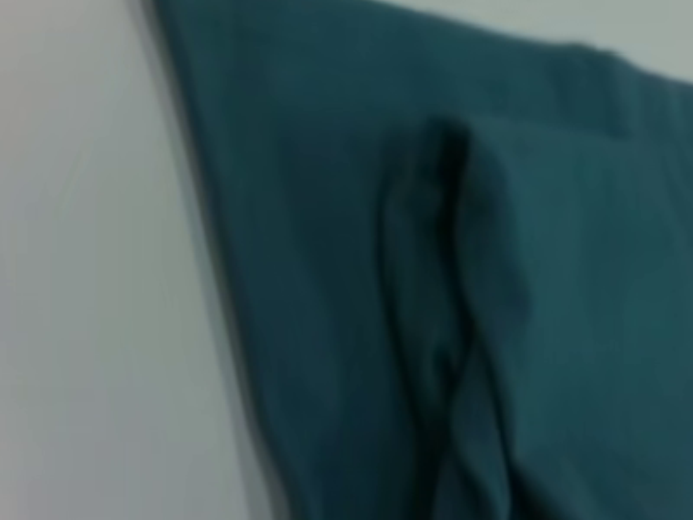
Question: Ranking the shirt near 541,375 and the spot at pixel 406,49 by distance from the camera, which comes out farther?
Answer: The more distant is the spot at pixel 406,49.

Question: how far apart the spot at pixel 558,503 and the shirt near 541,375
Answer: Best guess: 0.032m.

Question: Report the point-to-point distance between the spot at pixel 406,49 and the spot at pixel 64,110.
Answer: The distance is about 0.116m.

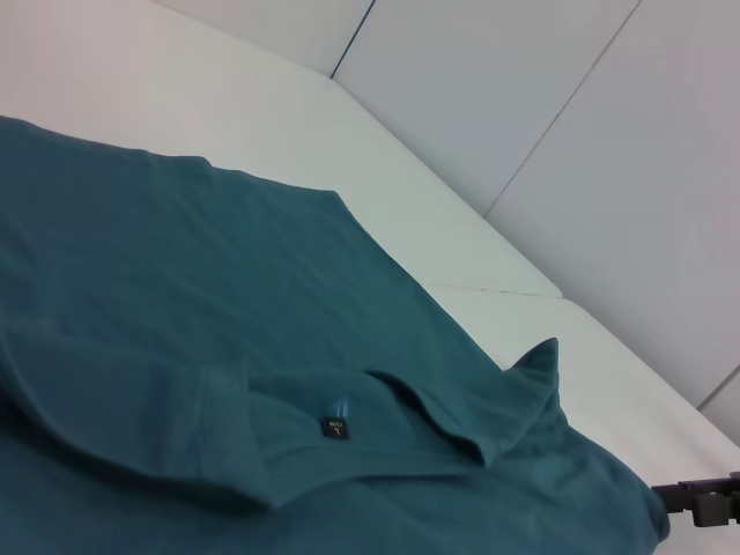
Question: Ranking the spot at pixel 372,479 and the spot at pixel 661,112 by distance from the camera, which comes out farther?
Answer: The more distant is the spot at pixel 661,112.

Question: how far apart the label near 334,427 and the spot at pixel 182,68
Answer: Best guess: 0.546m.

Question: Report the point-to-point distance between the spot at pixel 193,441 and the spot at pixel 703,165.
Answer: The distance is about 0.757m.

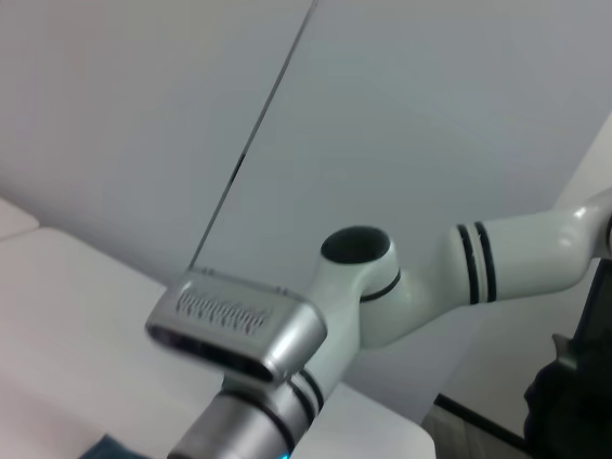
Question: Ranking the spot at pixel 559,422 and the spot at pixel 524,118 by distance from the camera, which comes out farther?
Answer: The more distant is the spot at pixel 559,422.

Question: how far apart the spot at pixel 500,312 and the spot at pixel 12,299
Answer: Best guess: 2.462m.

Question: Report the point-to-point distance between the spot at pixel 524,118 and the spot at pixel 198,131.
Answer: The distance is about 0.416m.

